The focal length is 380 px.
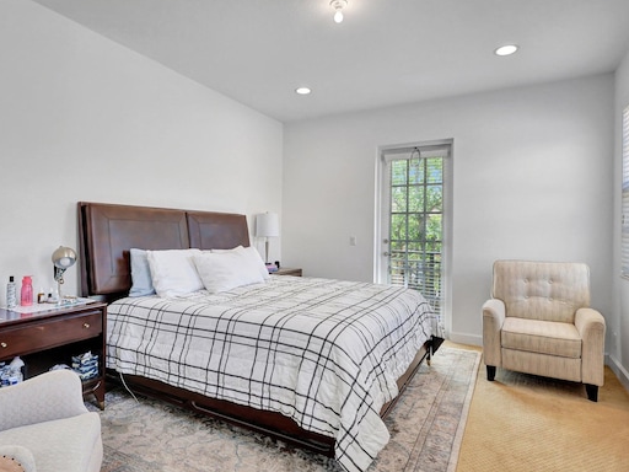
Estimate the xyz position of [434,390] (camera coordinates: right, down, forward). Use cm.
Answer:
(91, 118, 290)

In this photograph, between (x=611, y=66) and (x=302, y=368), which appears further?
(x=611, y=66)

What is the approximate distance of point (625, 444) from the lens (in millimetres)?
2219

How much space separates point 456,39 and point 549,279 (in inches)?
86.8

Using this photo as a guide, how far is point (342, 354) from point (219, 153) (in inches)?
119

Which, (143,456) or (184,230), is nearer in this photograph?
(143,456)

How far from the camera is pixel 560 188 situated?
3.82 m

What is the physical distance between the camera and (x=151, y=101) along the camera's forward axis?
334cm

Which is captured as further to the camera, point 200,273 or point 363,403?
point 200,273

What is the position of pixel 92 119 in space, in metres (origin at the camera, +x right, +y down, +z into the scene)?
(-1.73, -0.90, 2.88)

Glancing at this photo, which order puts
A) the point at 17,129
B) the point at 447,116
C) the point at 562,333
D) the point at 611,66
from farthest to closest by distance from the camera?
1. the point at 447,116
2. the point at 611,66
3. the point at 562,333
4. the point at 17,129

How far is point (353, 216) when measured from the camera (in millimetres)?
4780

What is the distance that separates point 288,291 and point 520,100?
308 centimetres

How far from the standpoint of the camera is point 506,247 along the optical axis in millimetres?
3998

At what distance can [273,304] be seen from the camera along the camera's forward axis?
2.50m

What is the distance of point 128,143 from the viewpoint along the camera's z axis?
3154 mm

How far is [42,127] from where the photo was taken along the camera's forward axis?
8.36ft

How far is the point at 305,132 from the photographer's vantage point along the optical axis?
200 inches

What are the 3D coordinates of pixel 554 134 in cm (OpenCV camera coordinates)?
(234, -99, 383)

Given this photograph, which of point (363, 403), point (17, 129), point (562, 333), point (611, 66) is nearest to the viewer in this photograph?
point (363, 403)

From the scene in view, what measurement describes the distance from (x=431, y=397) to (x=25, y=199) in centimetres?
315

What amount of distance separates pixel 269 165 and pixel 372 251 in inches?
69.5

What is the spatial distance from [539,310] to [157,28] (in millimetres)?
3917
